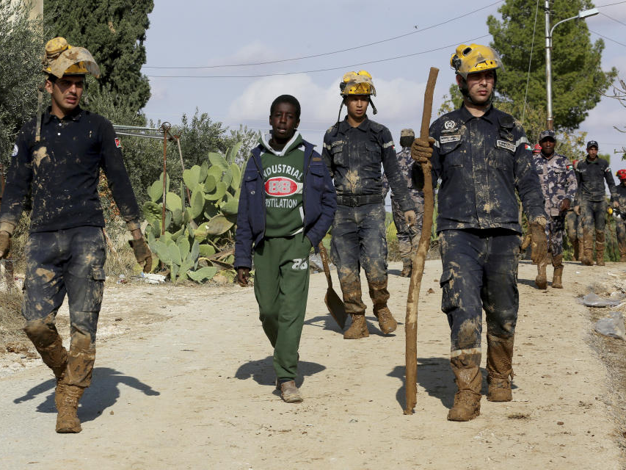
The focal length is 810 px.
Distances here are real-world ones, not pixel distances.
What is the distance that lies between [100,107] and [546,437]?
2381 centimetres

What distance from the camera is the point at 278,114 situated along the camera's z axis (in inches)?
241

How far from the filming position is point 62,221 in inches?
207

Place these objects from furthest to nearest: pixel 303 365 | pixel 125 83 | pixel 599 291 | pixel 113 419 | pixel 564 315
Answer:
pixel 125 83 > pixel 599 291 > pixel 564 315 > pixel 303 365 > pixel 113 419

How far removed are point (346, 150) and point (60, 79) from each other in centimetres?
366

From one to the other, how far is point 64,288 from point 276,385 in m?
1.92

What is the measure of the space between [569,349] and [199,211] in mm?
8545

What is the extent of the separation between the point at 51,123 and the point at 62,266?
3.09ft

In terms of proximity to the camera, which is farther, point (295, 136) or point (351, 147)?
point (351, 147)

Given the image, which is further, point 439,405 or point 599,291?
point 599,291

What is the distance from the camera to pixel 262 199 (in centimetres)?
611

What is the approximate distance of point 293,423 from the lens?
5.49m

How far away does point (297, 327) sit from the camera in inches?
240

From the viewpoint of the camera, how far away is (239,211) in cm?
621

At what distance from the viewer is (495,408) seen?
5712 mm

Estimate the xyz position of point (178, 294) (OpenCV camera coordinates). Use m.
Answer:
(-2.09, 0.93, 12.60)

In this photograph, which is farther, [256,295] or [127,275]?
[127,275]

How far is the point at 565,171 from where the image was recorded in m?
12.9

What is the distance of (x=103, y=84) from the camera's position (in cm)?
2872

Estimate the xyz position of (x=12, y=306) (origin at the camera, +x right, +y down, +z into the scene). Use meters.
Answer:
(-3.57, 0.85, 9.63)

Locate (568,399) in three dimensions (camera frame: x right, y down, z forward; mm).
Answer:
(1882, 1214, 5918)

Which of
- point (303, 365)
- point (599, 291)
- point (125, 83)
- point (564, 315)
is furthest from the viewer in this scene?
point (125, 83)

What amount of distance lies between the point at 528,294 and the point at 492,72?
7.20 meters
